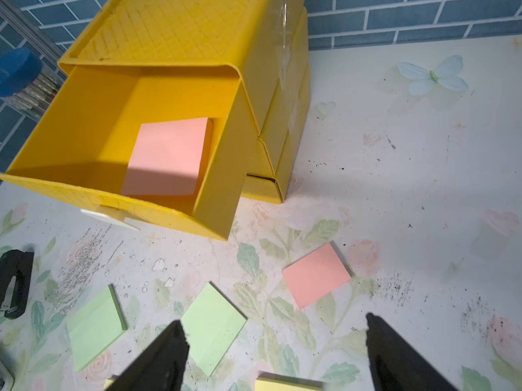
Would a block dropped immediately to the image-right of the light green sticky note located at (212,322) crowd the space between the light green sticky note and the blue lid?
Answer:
no
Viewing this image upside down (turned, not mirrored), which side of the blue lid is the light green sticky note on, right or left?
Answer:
left
